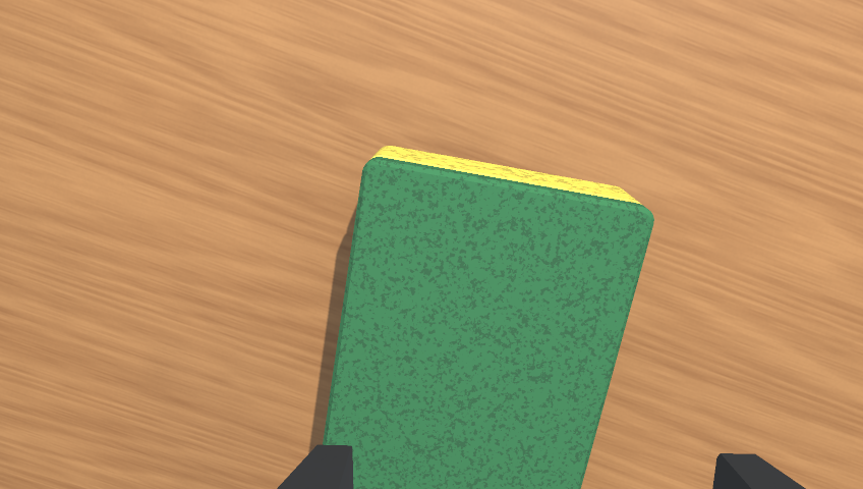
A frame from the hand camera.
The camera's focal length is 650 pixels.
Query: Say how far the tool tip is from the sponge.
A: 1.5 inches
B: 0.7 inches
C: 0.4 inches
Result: A
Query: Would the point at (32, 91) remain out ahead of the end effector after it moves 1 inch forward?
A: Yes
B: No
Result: A
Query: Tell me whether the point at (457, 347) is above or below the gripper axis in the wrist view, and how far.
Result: 0.5 inches up
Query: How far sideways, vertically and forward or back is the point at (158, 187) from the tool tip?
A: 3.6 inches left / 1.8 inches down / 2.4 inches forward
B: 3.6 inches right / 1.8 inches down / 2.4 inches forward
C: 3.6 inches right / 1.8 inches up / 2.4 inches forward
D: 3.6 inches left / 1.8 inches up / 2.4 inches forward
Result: D
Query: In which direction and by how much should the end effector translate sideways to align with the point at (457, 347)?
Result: 0.5 inches left
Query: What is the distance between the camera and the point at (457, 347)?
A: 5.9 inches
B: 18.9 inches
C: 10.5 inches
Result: A
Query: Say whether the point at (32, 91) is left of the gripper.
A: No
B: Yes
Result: B
